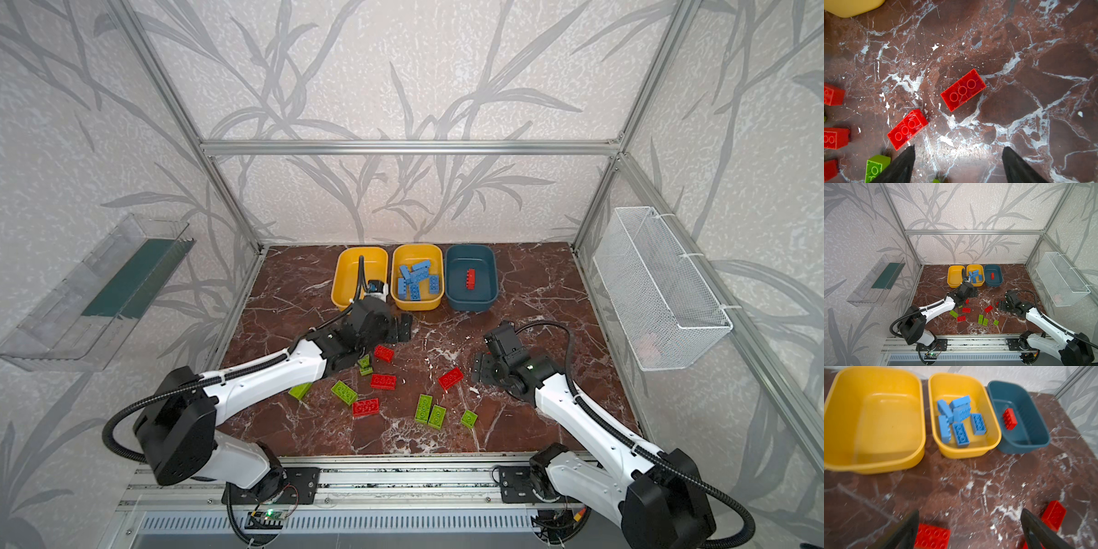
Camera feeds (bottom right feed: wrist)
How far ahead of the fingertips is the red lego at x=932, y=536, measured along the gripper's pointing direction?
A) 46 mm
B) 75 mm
A

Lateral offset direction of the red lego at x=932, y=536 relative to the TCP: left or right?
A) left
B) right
A

